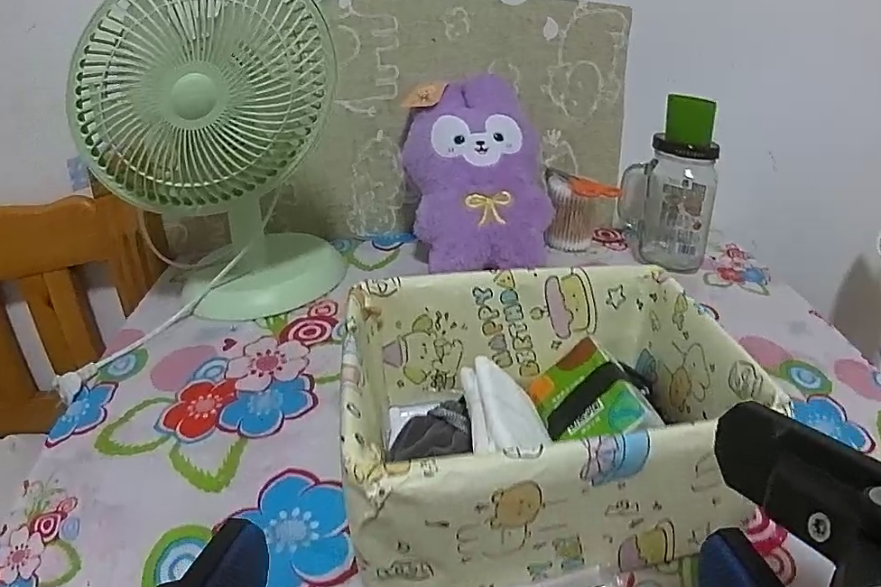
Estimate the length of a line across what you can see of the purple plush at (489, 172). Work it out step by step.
Actual span ≈ 13.6 cm
Endpoints: (410, 186), (542, 164)
Span in the image = √((542 - 410)² + (186 - 164)²) = 134 px
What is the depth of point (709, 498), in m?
0.236
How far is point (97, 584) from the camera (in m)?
0.238
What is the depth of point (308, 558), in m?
0.269
